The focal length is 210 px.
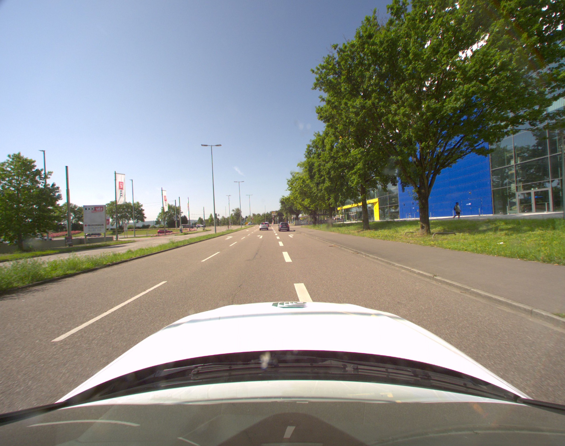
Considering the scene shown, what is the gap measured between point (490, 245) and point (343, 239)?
861 cm

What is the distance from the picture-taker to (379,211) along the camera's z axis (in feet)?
159

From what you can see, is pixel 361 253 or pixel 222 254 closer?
pixel 361 253

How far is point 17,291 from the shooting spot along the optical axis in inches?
205

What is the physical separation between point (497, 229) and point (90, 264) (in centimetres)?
1916

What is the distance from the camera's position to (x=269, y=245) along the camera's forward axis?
14456 mm

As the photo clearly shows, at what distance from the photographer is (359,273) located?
6125 millimetres

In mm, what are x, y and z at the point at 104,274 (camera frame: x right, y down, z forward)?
(-5964, 1694, 6924)

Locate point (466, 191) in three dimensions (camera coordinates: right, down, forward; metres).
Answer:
(23.54, -3.95, 27.69)

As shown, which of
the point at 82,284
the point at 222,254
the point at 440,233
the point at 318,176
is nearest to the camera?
the point at 82,284

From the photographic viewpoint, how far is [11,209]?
20310 mm

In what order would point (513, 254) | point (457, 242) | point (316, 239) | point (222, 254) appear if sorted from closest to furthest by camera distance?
point (513, 254), point (457, 242), point (222, 254), point (316, 239)

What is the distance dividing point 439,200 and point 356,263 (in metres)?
32.1

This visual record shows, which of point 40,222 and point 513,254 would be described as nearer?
point 513,254

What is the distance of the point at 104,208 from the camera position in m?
32.3

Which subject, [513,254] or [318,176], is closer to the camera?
[513,254]

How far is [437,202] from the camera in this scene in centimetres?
3225

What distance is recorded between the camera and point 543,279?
438cm

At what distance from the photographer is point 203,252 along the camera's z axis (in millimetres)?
11777

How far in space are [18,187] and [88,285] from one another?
27497 mm

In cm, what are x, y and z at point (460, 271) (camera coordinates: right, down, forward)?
(443, 126, 538)

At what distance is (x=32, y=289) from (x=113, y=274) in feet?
5.63

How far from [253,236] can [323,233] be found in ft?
24.8
